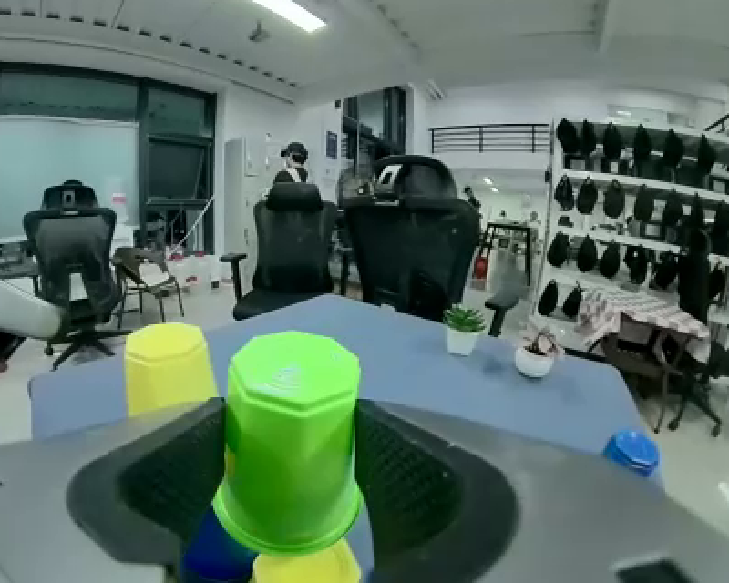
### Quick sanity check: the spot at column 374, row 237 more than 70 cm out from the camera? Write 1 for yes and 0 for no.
1

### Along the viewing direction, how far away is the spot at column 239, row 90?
276.2 cm.

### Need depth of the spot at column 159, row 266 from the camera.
203.0 cm.

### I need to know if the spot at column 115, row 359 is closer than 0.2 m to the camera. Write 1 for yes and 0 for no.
0

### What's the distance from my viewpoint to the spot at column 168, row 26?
151.4 cm.

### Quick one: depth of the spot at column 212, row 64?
226.5 cm.

